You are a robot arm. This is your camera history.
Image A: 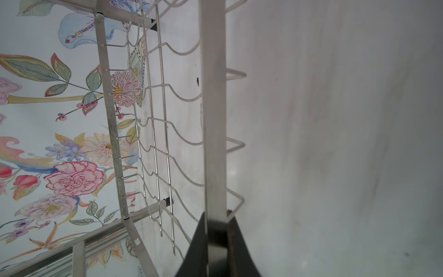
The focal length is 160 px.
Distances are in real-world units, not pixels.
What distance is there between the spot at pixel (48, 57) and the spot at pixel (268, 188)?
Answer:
Approximately 43.1 centimeters.
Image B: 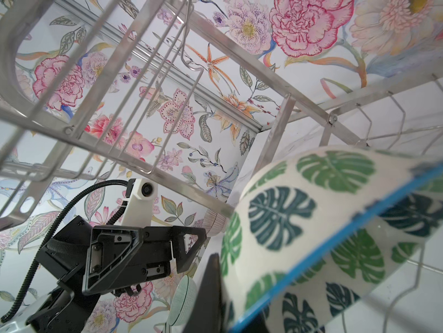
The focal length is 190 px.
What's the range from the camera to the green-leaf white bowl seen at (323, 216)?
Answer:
Approximately 5.3 centimeters.
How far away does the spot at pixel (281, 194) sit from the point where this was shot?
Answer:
Approximately 6.8 centimeters.
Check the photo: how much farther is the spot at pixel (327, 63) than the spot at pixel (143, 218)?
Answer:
Approximately 5.3 centimeters.
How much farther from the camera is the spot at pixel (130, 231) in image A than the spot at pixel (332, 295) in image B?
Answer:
10.5 centimeters.
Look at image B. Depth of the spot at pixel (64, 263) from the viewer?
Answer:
Approximately 27.5 centimeters.
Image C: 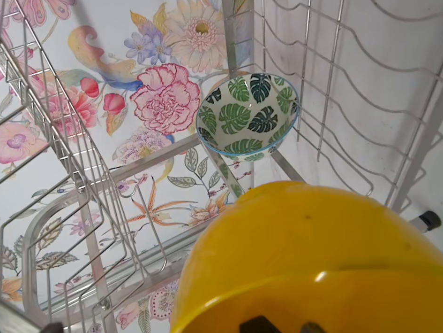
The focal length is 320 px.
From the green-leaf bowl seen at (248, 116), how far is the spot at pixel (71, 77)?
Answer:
Approximately 28.4 centimeters.
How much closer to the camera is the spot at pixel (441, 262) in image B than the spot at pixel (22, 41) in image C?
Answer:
23.6 centimeters.
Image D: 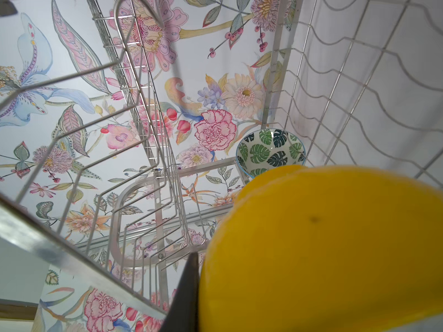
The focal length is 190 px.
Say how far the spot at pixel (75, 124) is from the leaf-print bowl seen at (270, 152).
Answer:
Approximately 46.8 centimeters.
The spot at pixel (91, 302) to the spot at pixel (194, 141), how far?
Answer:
Approximately 71.4 centimeters.
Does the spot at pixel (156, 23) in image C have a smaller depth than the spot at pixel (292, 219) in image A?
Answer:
No.
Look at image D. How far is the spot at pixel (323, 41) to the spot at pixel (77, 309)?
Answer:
Approximately 107.0 centimeters.
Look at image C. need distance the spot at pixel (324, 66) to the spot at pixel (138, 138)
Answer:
Approximately 37.0 centimeters.
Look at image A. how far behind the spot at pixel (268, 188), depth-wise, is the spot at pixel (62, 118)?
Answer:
Approximately 21.5 centimeters.
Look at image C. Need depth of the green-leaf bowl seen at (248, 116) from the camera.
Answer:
Approximately 43.0 centimeters.
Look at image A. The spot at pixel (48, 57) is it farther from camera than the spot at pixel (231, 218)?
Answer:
Yes.
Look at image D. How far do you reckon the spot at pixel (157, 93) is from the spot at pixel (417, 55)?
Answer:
Approximately 42.7 centimeters.
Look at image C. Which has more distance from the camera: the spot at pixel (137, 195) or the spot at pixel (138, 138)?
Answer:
The spot at pixel (137, 195).
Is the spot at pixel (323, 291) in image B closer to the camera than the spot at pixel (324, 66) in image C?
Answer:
Yes.
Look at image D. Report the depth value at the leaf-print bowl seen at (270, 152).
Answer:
Approximately 40.4 centimeters.
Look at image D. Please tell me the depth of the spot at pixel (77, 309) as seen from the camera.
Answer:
Approximately 68.0 centimeters.
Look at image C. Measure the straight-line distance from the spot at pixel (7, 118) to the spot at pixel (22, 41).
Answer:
Approximately 11.8 centimeters.
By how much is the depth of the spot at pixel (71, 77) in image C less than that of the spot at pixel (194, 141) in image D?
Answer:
10.6 centimeters.
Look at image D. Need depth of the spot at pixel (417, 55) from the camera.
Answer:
Approximately 21.0 centimeters.
